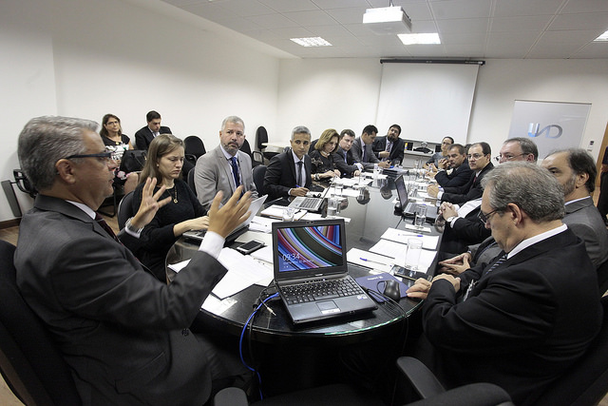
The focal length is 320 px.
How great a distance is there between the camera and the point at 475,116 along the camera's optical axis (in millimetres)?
6895

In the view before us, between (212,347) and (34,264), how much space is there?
28.2 inches

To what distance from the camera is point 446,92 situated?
688 centimetres

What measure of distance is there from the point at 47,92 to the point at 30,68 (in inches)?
10.9

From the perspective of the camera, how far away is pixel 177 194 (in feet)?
6.76

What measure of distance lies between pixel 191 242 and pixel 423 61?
694 centimetres

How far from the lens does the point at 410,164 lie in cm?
758

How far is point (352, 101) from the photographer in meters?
7.87

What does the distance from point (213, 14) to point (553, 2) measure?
14.2 feet

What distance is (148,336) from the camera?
0.94 m

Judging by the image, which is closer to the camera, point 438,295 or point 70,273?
point 70,273

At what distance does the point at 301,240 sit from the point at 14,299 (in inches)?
33.5

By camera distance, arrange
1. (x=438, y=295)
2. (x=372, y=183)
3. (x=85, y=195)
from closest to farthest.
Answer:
(x=85, y=195) < (x=438, y=295) < (x=372, y=183)

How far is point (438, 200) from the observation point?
331 centimetres

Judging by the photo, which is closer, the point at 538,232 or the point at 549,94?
the point at 538,232

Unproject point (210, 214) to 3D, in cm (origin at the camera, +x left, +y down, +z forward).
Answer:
(31, 4, 106)

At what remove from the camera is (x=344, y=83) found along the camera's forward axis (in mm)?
7859

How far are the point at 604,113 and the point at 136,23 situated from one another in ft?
27.6

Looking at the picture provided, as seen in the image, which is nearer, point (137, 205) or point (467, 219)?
point (137, 205)

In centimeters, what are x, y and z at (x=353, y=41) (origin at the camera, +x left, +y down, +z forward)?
(-94, -303, 596)

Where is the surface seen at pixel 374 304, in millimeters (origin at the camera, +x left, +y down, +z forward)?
(-254, 365, 1141)

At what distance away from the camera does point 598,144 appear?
6211 mm

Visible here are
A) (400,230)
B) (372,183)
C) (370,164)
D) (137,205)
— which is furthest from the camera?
(370,164)
